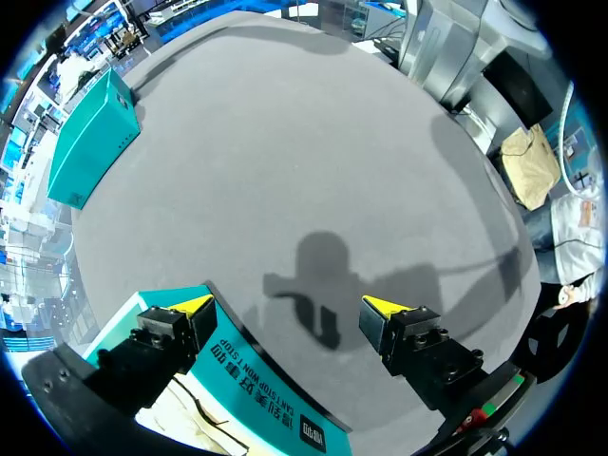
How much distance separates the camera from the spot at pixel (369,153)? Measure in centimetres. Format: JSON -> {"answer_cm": 30.0}
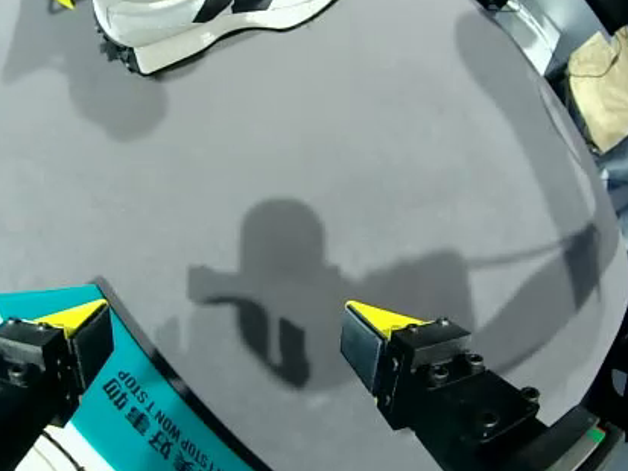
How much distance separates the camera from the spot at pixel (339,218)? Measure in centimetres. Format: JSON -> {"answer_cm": 28.6}
